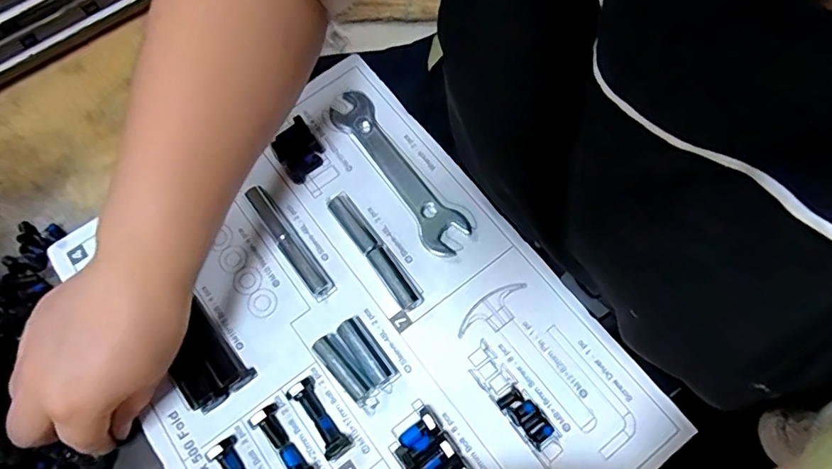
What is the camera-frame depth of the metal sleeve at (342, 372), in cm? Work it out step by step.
Edge pixels: (319, 338), (366, 396)
Actual span parallel to the image plane ≈ 4.9 cm
Apparent span = √((366 - 319)² + (396 - 338)²) = 75 px
Focal length ≈ 530 px
Distance = focal length × actual span / apparent span = 530 × 4.9 / 75 = 34.6 cm
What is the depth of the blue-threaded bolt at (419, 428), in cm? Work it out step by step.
Edge pixels: (431, 413), (402, 446)
Actual span parallel to the image plane ≈ 2.7 cm
Apparent span = √((431 - 402)² + (446 - 413)²) = 44 px
Distance = focal length × actual span / apparent span = 530 × 2.7 / 44 = 32.5 cm
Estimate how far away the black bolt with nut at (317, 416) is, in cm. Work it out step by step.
Edge pixels: (296, 383), (341, 454)
Actual span parallel to the image plane ≈ 5.4 cm
Apparent span = √((341 - 296)² + (454 - 383)²) = 84 px
Distance = focal length × actual span / apparent span = 530 × 5.4 / 84 = 34.1 cm
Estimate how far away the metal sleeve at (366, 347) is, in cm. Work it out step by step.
Edge pixels: (343, 321), (386, 381)
Actual span parallel to the image plane ≈ 4.9 cm
Apparent span = √((386 - 343)² + (381 - 321)²) = 74 px
Distance = focal length × actual span / apparent span = 530 × 4.9 / 74 = 35.1 cm
